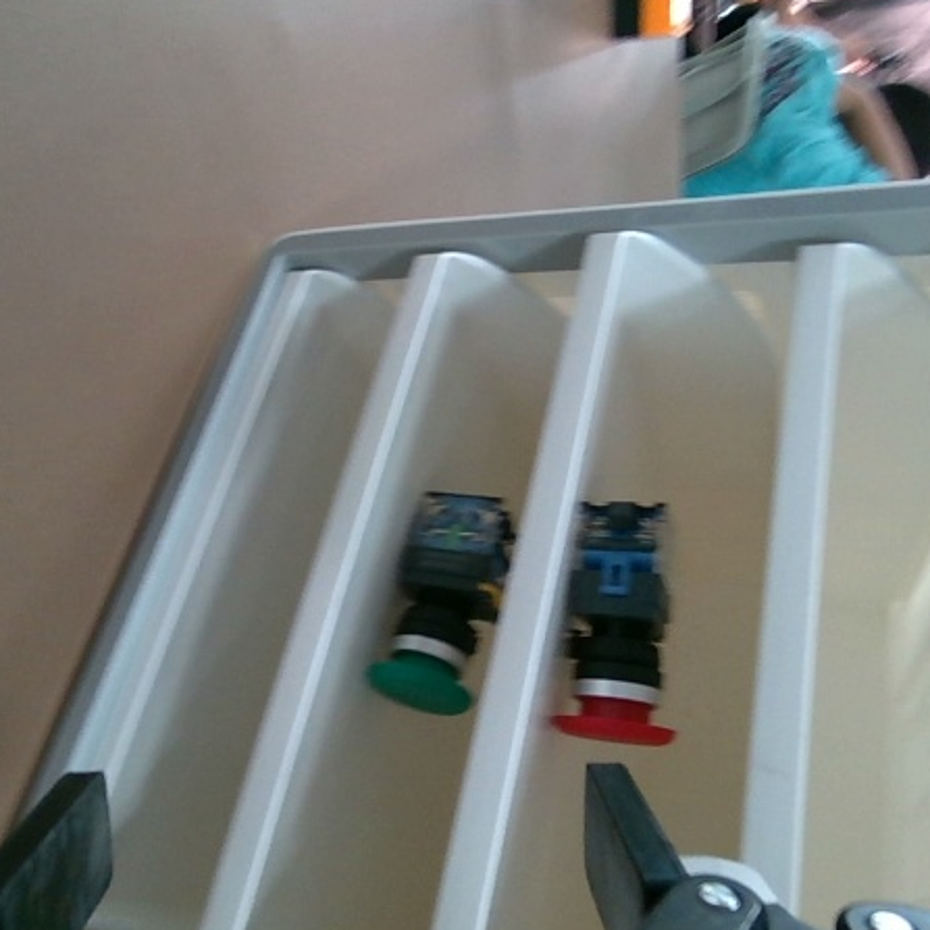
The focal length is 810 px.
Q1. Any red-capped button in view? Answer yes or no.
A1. yes

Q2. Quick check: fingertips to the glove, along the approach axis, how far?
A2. not visible

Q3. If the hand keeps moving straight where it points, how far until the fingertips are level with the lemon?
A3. not found

